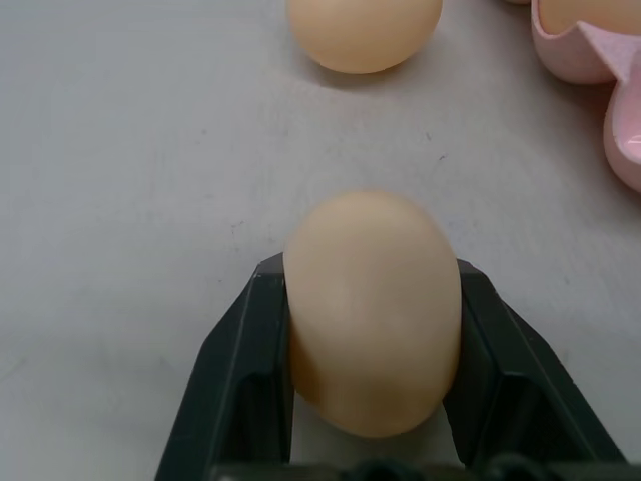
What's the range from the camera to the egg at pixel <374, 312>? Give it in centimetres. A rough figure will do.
6 cm

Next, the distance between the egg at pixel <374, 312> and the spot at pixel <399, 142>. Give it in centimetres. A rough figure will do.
7 cm

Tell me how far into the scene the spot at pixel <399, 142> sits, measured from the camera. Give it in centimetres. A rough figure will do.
12 cm

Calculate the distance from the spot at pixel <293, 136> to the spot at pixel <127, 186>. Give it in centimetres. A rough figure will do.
5 cm

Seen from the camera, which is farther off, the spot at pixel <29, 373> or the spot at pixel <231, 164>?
The spot at pixel <231, 164>

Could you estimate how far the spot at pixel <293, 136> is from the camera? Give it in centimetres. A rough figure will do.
12 cm

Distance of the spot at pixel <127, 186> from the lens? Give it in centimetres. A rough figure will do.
12 cm

